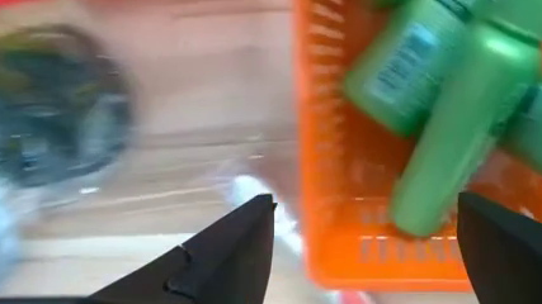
**Question:** vertical offset of the orange basket near (337,240) from the tool axis in the end effector's frame (centimeters)? Roughly is fine.
**Answer:** Down by 4 centimeters

**Question:** Quick check: fingertips to the orange basket near (337,240), along the approach axis, how far (centimeters)? Roughly is fine.
**Answer:** 4 centimeters

**Question:** what sideways move puts the gripper in line with the orange basket near (337,240) (centimeters)? Roughly is fine.
**Answer:** Left by 1 centimeter

